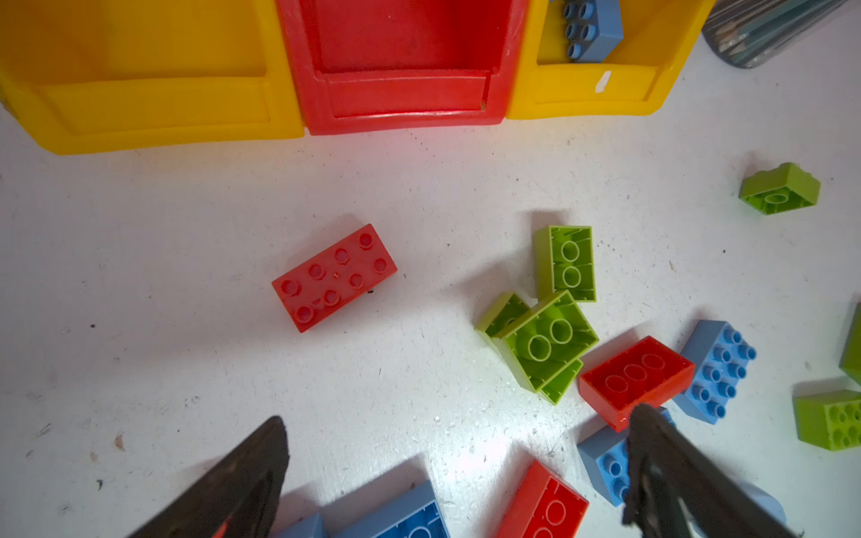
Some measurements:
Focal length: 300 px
Query: Could you tell me how long the red lego at (327, 283) is in the real world?
Options: 10.4 centimetres | 6.3 centimetres
Result: 6.3 centimetres
Query: How wide do my fingers need to spread to hold the red lego at (327, 283)?
Options: 6.1 centimetres | 3.1 centimetres | 11.9 centimetres | 1.6 centimetres
Result: 3.1 centimetres
Query: What is the distance between the camera and the blue lego at (722, 355)?
Options: 21.9 centimetres | 31.3 centimetres
Result: 21.9 centimetres
